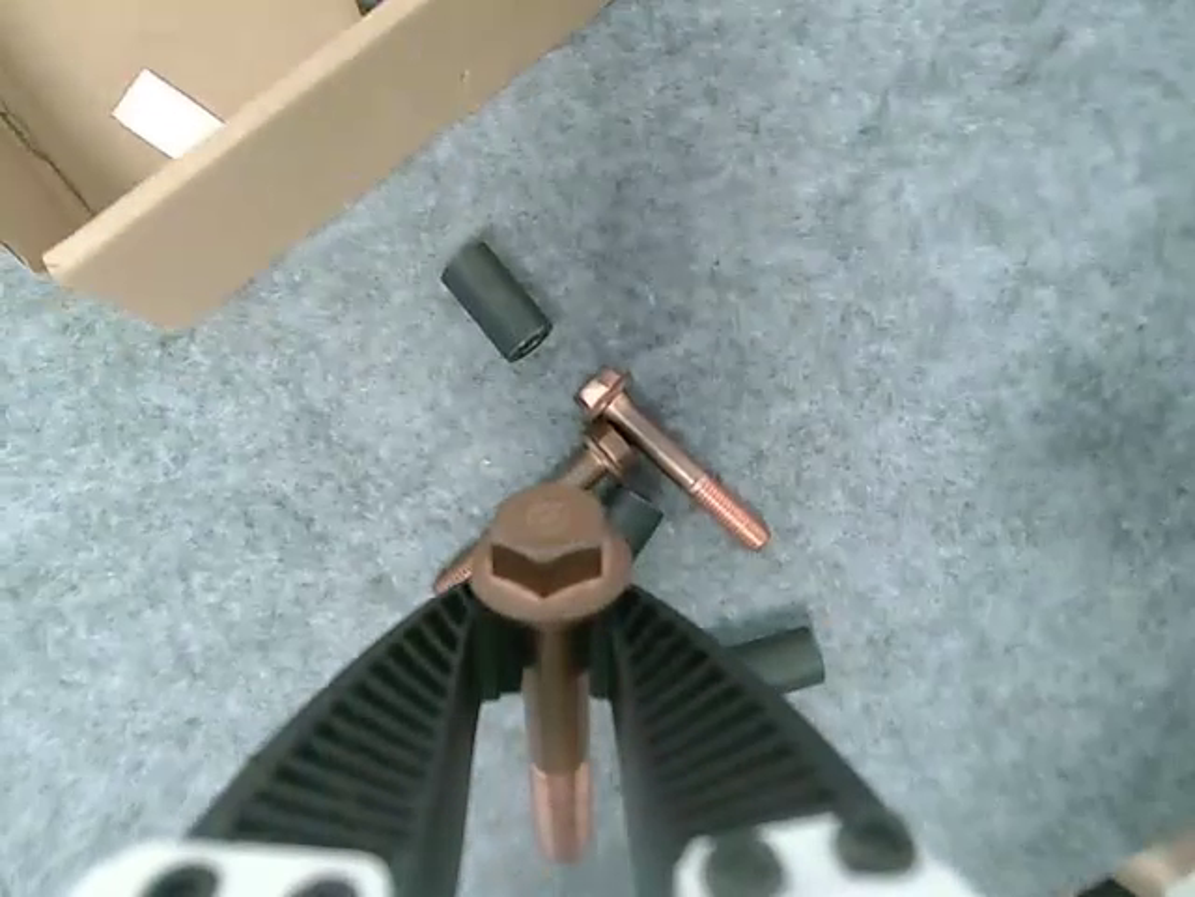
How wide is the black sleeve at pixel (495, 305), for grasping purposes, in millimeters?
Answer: 18 millimeters
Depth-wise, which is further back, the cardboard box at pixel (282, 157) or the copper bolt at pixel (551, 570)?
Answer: the cardboard box
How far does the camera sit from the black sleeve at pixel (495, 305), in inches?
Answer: 10 inches
